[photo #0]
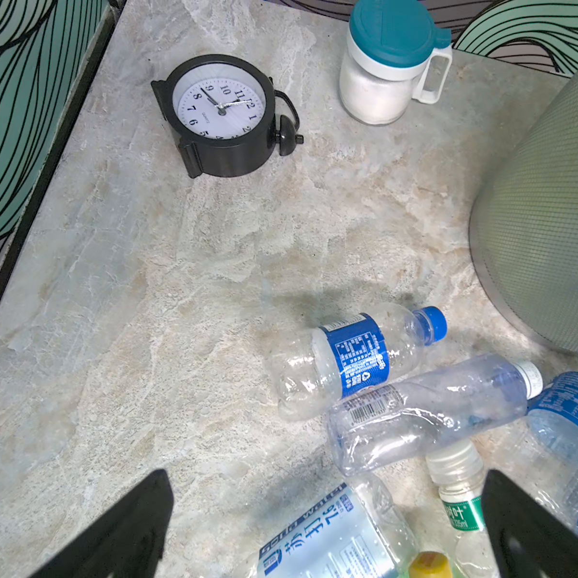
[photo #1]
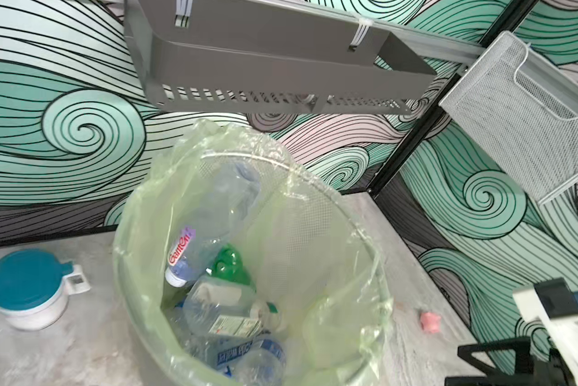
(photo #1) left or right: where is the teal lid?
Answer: left
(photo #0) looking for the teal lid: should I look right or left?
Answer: right
